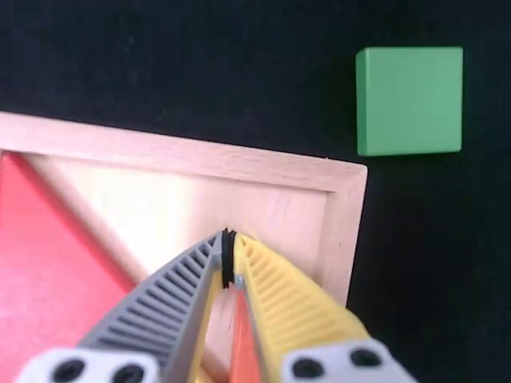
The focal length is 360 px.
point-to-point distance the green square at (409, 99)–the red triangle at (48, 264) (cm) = 13.5
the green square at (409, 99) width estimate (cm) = 3.6
